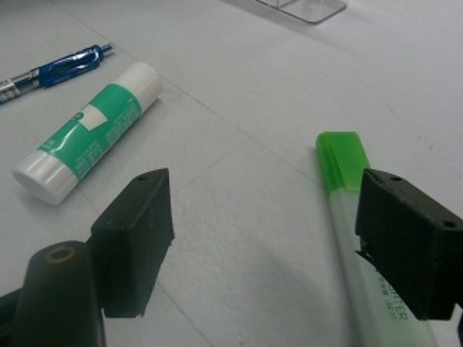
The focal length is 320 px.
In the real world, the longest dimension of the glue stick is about 97 millimetres.
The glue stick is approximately 24 millimetres in width.
